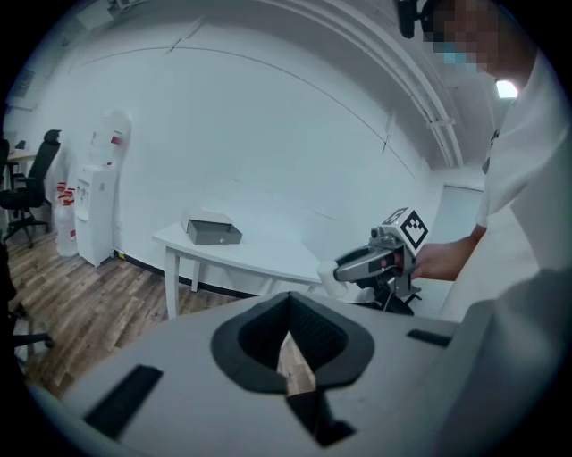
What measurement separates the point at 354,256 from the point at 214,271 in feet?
3.866

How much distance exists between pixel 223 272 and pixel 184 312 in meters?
0.465

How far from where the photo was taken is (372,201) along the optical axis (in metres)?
1.222

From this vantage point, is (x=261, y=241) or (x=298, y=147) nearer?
(x=261, y=241)

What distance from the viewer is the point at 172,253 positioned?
1.465ft

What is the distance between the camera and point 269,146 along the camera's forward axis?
89.0cm

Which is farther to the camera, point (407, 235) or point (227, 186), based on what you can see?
point (227, 186)

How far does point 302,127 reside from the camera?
890 millimetres

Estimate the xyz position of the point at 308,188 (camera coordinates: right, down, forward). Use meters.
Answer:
(0.178, -0.314, 1.046)

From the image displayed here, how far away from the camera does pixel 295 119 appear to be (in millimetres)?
861

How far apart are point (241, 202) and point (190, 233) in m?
0.525

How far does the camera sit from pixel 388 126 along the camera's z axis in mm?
1021

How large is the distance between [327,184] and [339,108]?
0.698m

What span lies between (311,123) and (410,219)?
1.078m

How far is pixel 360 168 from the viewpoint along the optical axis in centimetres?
109.0

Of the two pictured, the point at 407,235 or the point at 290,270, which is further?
the point at 290,270

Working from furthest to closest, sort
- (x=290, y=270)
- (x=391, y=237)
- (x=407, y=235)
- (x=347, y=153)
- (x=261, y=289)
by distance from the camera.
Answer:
(x=261, y=289), (x=347, y=153), (x=290, y=270), (x=391, y=237), (x=407, y=235)

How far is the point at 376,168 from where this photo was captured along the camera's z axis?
1126 millimetres

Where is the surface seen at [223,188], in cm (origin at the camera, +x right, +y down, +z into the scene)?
(-45.8, -28.6, 91.3)

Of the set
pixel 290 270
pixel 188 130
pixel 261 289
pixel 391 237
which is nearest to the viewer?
pixel 391 237

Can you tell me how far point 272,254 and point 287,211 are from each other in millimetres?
476

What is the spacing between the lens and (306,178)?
40.14 inches

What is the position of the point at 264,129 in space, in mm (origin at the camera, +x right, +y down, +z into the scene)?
(-156, -713, 846)
